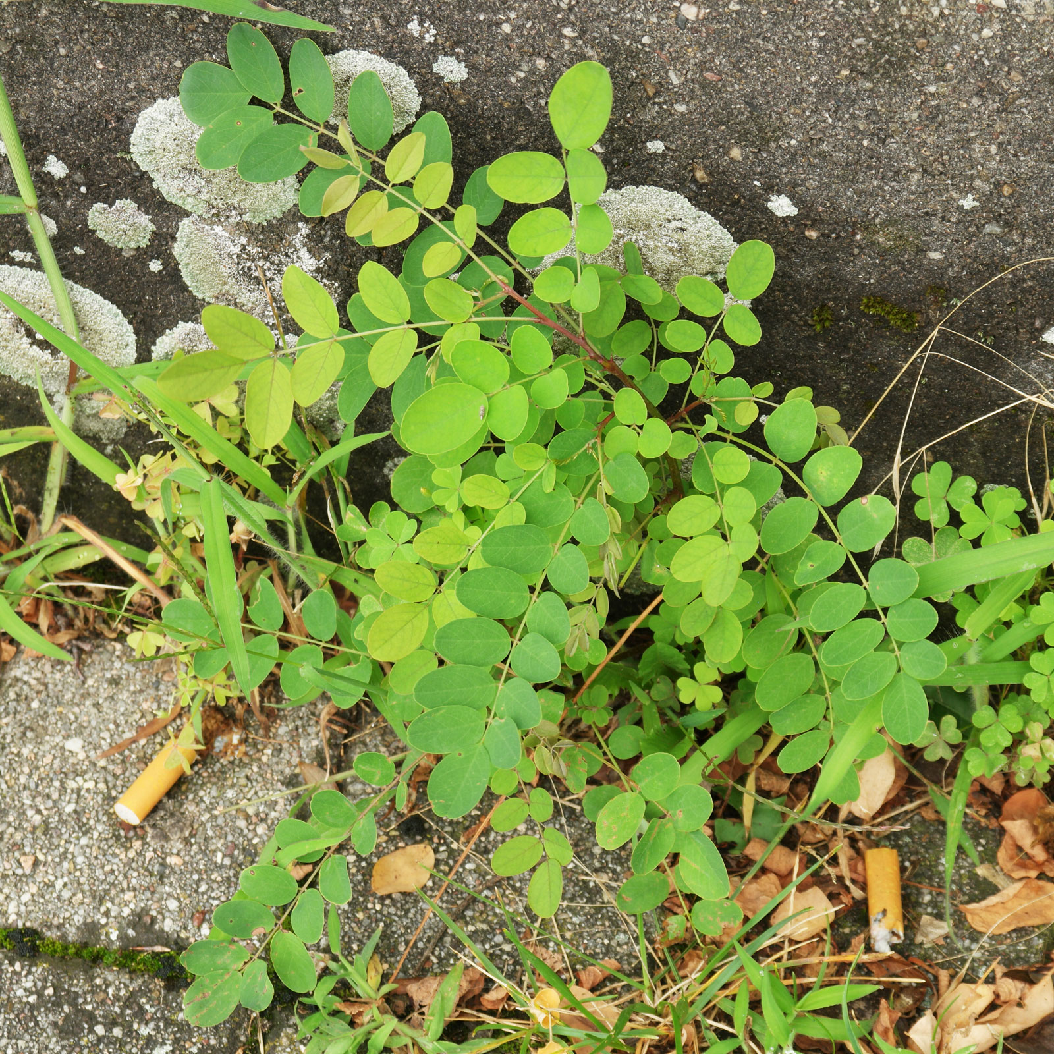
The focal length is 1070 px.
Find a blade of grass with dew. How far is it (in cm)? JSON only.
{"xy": [222, 580], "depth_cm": 27.7}
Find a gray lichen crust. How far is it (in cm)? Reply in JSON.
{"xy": [663, 235], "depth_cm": 28.6}
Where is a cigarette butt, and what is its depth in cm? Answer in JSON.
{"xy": [885, 898], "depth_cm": 30.4}
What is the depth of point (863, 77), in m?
0.258
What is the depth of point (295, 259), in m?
0.301
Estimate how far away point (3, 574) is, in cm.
34.6
